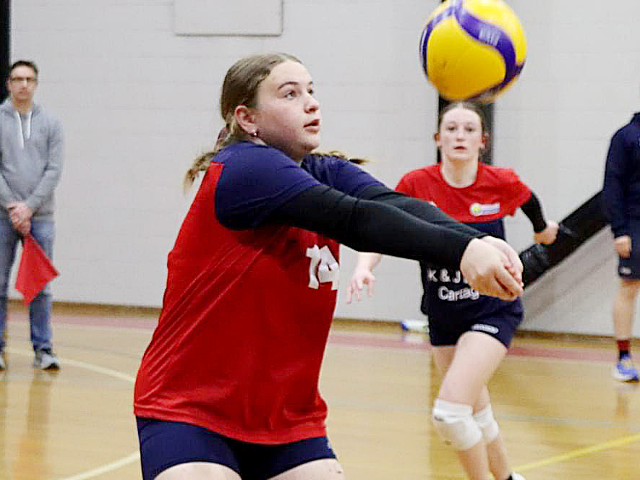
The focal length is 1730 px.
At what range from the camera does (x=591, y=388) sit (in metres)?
11.0

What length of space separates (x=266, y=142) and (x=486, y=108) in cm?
1045

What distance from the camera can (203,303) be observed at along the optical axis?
3.55 metres

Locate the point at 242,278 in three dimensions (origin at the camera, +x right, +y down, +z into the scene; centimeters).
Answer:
(-16, 8, 352)

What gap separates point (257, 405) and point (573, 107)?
10.6m

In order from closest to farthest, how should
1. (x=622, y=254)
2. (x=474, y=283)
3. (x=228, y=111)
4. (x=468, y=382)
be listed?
(x=474, y=283), (x=228, y=111), (x=468, y=382), (x=622, y=254)

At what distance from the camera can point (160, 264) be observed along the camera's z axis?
15.3 m

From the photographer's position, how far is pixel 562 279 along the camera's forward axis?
13.9 m

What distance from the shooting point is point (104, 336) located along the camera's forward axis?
13.4 m

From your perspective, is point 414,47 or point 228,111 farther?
point 414,47

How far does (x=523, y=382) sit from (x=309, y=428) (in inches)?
303

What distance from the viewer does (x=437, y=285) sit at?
631 centimetres

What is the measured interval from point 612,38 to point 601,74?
0.29 m

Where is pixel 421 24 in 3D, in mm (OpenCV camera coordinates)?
(819, -1740, 14075)

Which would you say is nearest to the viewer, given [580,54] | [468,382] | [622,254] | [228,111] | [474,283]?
[474,283]

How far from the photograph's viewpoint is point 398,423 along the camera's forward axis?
30.5 ft

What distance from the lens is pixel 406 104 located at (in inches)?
562

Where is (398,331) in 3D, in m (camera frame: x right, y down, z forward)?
(0.65, 0.76, 14.32)

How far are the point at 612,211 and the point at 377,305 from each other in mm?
3340

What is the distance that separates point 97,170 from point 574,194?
14.4ft

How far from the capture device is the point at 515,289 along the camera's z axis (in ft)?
10.4

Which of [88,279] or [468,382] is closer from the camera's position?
[468,382]

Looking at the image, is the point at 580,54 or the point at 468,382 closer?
the point at 468,382
